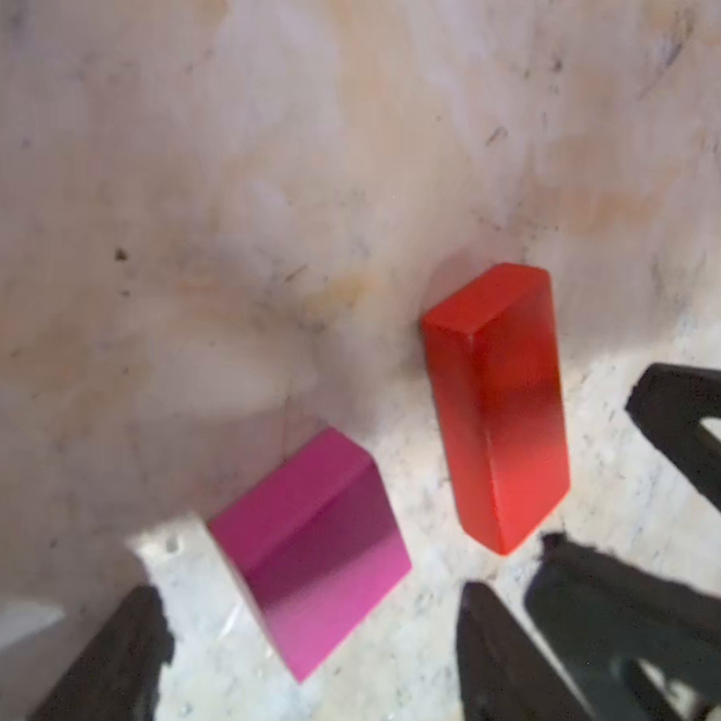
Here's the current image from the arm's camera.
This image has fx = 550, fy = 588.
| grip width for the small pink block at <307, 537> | 0.03 metres |
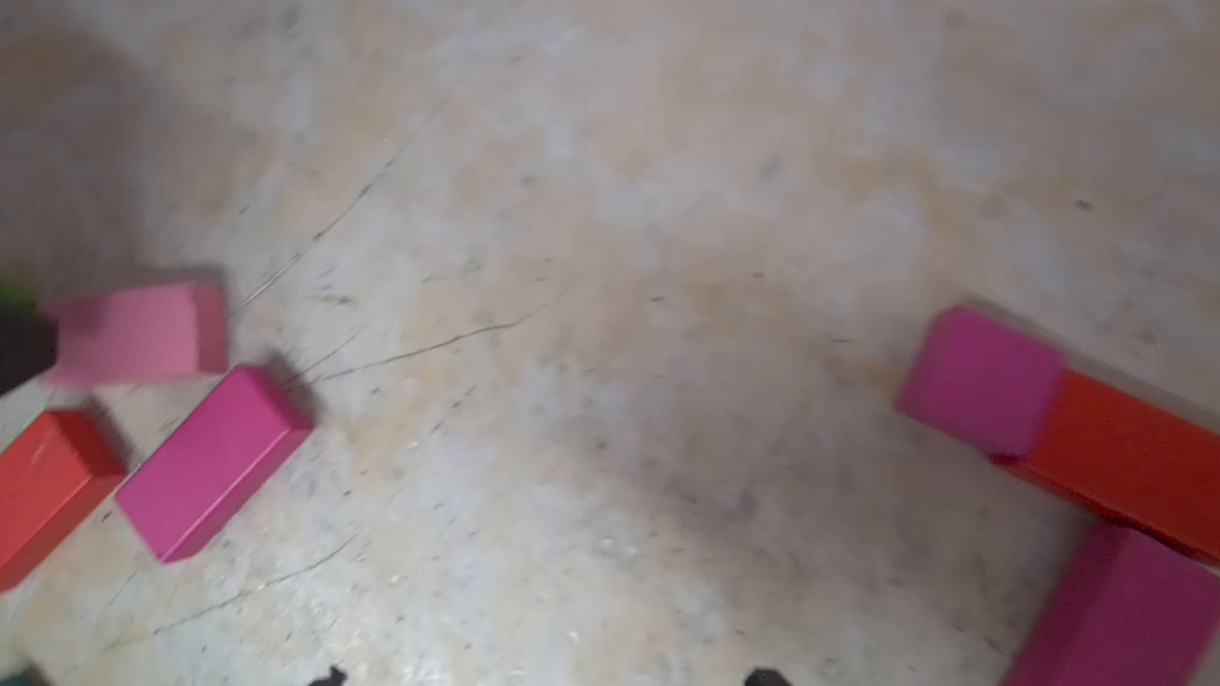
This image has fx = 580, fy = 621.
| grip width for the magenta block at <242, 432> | 0.03 metres |
